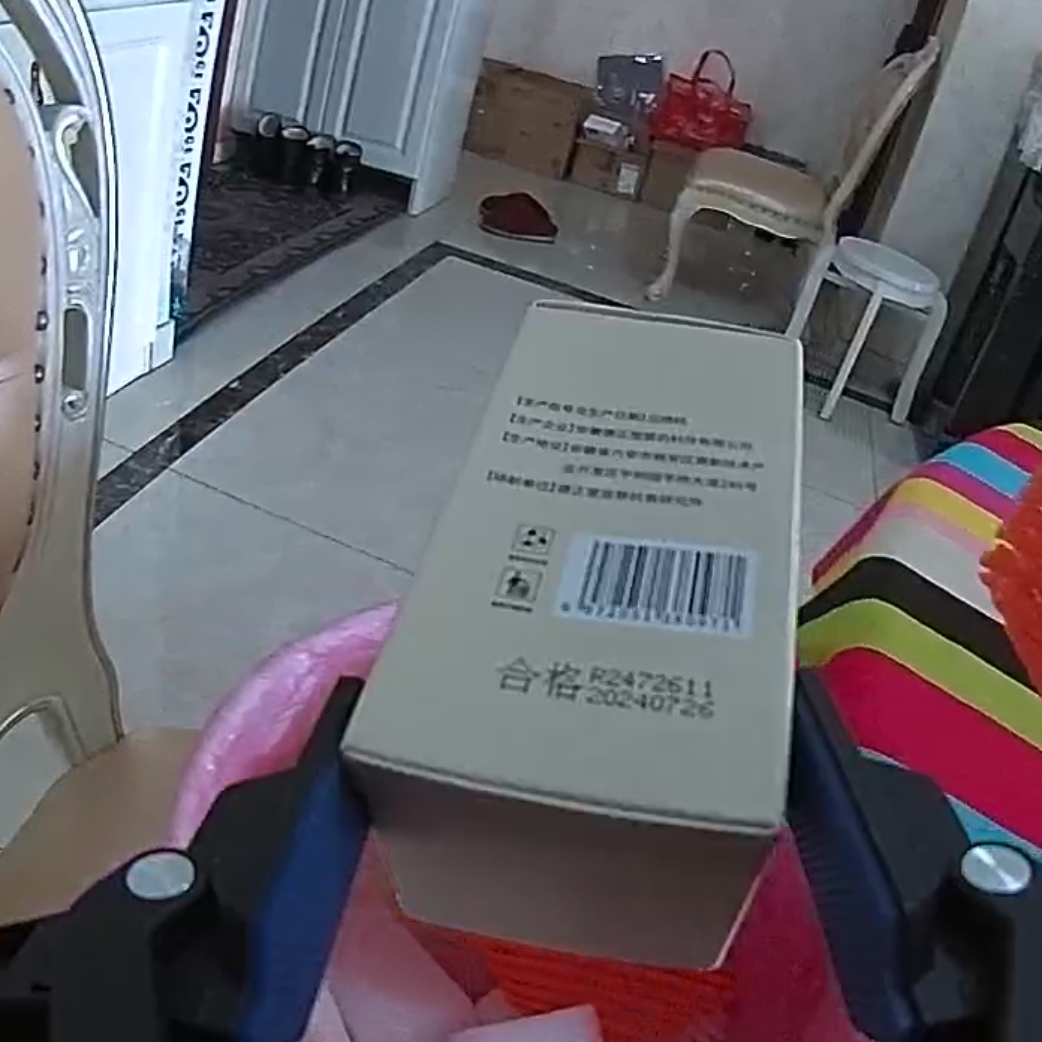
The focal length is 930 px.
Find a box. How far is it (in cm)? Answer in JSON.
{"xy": [571, 725], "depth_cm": 10.2}
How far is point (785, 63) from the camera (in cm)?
370.3
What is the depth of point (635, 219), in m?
3.639
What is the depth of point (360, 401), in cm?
197.7
